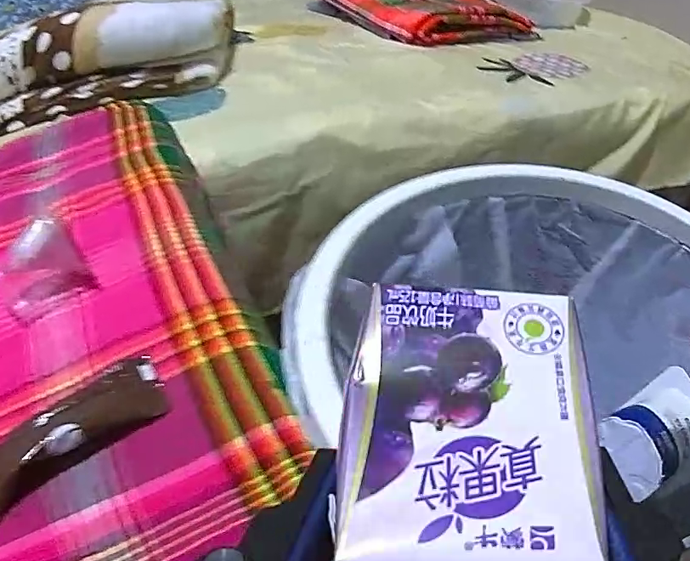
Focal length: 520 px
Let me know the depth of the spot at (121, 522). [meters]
0.14 m

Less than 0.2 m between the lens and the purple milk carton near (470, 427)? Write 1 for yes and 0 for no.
1

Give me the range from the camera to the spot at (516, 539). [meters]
0.08 m

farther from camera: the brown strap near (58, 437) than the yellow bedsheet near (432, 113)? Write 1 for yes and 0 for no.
0

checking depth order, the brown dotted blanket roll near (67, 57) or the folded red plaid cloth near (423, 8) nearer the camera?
the brown dotted blanket roll

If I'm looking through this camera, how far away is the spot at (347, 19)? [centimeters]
83 cm

